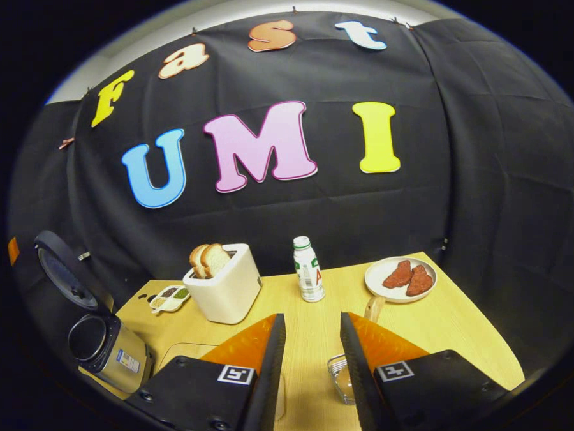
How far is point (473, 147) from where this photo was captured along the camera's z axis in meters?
0.512

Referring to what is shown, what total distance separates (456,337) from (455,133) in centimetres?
83.5

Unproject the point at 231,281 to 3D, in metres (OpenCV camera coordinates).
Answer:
(-0.134, 0.172, 0.446)

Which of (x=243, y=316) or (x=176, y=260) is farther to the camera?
(x=176, y=260)

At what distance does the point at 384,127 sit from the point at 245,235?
678mm

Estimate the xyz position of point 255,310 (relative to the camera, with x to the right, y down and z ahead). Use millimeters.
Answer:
(-92, 286, 496)

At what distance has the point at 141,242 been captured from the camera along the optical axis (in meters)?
0.719

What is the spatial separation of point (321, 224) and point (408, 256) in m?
0.330

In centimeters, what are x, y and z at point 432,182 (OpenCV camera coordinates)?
(57.2, -15.7, 65.9)

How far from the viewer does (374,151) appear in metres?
0.644

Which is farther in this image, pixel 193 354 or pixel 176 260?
pixel 176 260

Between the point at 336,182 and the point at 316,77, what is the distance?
1.531 feet

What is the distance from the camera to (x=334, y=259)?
2.444ft

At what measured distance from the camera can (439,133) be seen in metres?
0.605

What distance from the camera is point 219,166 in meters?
0.667

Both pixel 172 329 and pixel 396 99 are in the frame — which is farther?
pixel 396 99

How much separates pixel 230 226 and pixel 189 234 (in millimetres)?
178

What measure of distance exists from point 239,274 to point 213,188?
363 mm

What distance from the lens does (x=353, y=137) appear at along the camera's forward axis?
2.087ft

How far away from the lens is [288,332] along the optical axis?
391 mm

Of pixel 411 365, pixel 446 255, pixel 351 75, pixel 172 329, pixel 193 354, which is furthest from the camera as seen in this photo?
pixel 446 255

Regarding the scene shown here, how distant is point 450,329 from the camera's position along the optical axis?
0.242m

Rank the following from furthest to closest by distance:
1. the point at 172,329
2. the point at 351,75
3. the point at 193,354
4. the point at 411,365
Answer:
the point at 351,75, the point at 172,329, the point at 193,354, the point at 411,365
